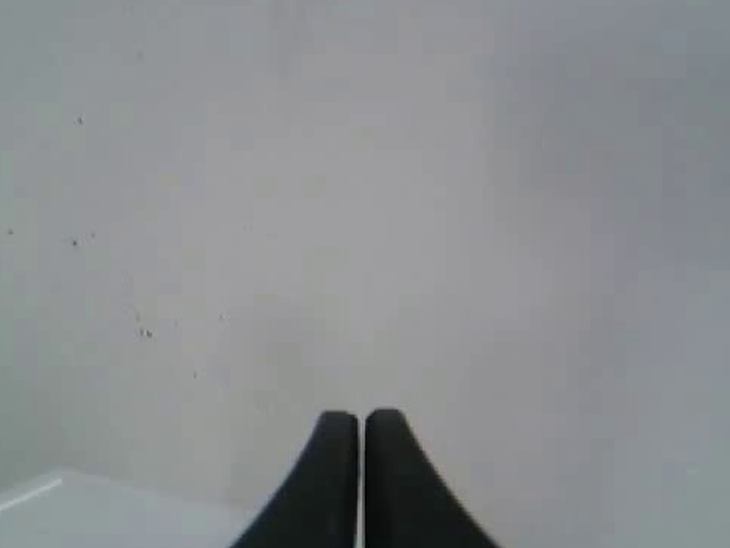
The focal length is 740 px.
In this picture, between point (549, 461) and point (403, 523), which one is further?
point (549, 461)

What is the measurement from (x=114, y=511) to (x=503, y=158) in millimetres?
438

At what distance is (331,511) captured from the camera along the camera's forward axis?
0.280ft

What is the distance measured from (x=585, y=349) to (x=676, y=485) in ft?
0.433

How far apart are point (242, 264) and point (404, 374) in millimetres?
197

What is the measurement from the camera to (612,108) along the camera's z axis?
61.7 cm

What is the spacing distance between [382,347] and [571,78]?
293 millimetres

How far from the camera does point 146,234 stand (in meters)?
0.782

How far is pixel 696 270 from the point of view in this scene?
0.604 m

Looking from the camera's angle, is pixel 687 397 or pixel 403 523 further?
pixel 687 397

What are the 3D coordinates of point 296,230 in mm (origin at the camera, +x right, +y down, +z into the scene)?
(-67, -43, 721)

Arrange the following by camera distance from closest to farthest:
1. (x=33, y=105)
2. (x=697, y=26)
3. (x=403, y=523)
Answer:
(x=403, y=523) < (x=697, y=26) < (x=33, y=105)

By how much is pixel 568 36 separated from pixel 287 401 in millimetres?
426

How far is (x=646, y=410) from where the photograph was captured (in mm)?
623

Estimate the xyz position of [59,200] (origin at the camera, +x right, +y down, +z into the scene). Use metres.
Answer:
(-0.334, -0.081, 0.817)

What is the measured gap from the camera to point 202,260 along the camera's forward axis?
2.491 feet

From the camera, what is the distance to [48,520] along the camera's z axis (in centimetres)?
57.6

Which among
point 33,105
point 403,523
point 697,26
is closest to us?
point 403,523

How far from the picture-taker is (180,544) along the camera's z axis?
552mm

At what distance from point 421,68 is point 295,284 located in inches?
9.33

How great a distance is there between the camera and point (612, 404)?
2.072ft

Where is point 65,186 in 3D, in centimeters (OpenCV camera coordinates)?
(-32.6, -9.5, 81.2)
